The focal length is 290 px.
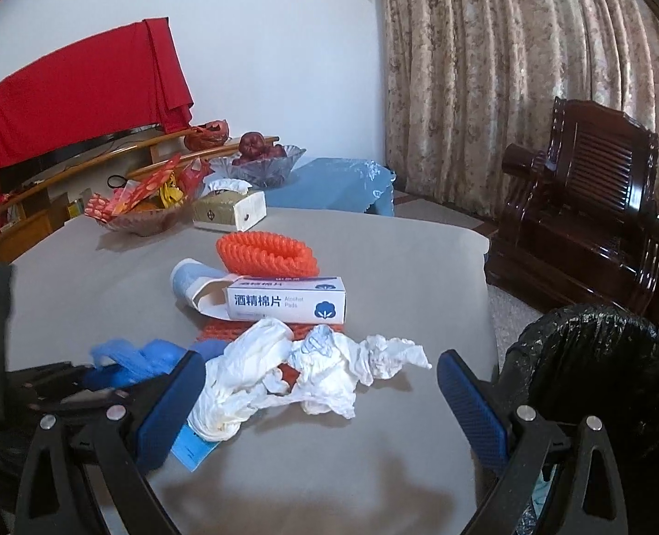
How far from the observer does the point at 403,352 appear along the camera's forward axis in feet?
0.60

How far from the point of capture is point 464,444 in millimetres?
151

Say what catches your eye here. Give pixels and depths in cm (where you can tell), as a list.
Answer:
- alcohol-pad box (286, 299): 23.3 cm
- black-lined bin (607, 379)

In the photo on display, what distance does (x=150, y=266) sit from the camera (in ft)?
1.26

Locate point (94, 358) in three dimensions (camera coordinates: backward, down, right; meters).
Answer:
(-0.155, 0.069, -0.182)

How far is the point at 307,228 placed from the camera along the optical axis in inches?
18.12

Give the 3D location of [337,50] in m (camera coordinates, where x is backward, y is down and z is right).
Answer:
(-1.772, -1.731, 0.079)

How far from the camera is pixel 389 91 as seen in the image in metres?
2.10

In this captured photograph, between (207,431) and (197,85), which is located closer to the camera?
(207,431)

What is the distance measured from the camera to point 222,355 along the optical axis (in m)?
0.18

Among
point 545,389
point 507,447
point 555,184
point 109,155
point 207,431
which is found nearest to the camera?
point 507,447

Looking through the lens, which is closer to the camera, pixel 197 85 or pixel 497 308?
pixel 497 308

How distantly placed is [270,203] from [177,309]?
13.89 inches

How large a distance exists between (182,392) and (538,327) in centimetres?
26.1

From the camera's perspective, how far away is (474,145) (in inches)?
65.89

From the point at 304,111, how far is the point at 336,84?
1.261 feet

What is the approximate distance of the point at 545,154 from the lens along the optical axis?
1.13 m

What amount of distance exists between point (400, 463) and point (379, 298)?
0.18 m
